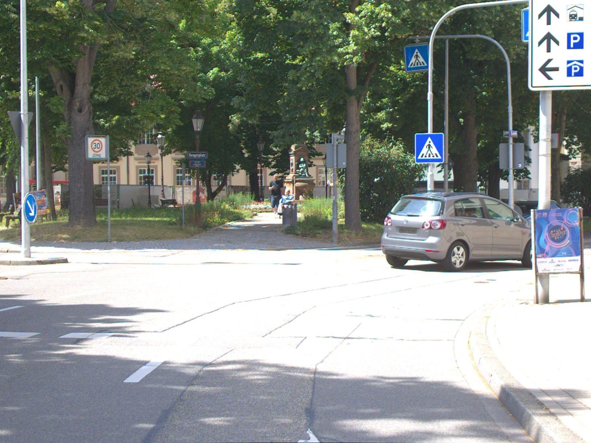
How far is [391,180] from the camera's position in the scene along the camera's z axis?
4687 centimetres

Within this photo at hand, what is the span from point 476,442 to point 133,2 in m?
37.9

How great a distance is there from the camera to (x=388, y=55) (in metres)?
44.2

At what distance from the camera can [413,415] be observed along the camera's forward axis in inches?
355

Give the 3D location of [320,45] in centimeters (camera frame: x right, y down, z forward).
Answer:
(74, -518, 3753)

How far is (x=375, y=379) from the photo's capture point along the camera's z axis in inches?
429

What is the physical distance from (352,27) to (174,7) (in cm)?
734

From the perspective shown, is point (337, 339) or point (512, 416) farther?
point (337, 339)

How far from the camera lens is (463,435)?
8.24 meters

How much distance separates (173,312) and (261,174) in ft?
200

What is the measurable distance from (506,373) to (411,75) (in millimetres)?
37654

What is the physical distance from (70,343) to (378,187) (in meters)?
34.9

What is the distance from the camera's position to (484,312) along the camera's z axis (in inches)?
685

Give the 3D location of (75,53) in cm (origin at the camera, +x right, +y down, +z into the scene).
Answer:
(-629, -476, 3615)

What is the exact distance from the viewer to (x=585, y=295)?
717 inches

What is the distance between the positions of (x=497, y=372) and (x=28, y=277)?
580 inches

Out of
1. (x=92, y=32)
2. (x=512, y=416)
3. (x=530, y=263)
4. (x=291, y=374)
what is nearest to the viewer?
(x=512, y=416)

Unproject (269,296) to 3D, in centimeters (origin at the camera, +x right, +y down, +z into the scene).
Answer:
(-40, 115, 1936)

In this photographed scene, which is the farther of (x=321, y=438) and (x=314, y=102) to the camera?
(x=314, y=102)

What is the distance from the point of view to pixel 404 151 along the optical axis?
1877 inches

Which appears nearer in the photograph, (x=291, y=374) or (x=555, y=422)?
(x=555, y=422)

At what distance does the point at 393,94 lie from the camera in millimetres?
41616

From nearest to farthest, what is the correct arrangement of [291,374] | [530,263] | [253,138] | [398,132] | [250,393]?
[250,393], [291,374], [530,263], [398,132], [253,138]
